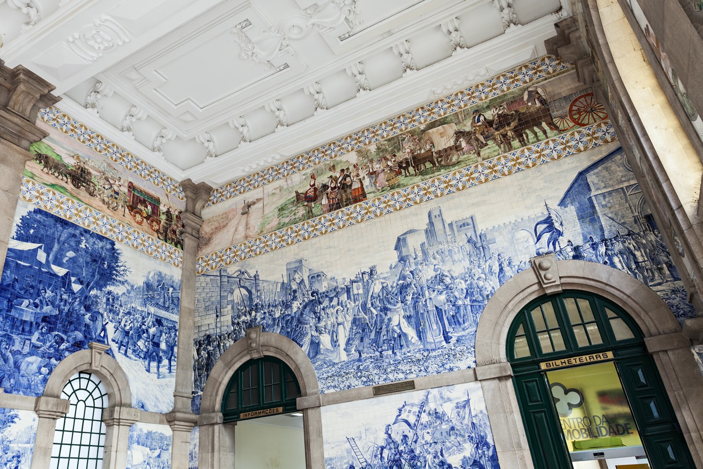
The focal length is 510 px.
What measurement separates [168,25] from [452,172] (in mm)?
4815

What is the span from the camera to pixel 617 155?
7.17 meters

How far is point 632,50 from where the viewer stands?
18.7 ft

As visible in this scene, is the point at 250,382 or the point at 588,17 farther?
the point at 250,382

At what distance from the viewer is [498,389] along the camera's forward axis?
6867 millimetres

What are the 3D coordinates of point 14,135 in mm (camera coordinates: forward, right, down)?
(7582, -5015, -1469)

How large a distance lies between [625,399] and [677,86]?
7879 millimetres

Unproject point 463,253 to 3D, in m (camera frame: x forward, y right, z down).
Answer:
(7.75, 1.71, 0.30)

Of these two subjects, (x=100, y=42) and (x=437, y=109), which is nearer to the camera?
(x=100, y=42)

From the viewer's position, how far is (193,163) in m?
10.5

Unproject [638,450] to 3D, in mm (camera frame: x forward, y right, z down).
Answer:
(9016, 5075, 3830)

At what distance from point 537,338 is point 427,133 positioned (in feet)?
12.7

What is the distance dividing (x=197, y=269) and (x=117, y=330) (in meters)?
2.18

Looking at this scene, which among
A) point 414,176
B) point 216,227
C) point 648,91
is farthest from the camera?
point 216,227

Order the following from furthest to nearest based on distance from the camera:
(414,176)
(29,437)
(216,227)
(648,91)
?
1. (216,227)
2. (414,176)
3. (29,437)
4. (648,91)

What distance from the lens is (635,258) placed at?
260 inches

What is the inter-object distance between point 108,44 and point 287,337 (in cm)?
531

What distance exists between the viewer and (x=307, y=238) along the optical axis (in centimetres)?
921

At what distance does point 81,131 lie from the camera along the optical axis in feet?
29.0

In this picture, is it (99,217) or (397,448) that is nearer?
(397,448)

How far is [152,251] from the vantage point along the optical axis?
9.50 m

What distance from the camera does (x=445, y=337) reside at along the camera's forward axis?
24.4 feet

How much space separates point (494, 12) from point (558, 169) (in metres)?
2.79
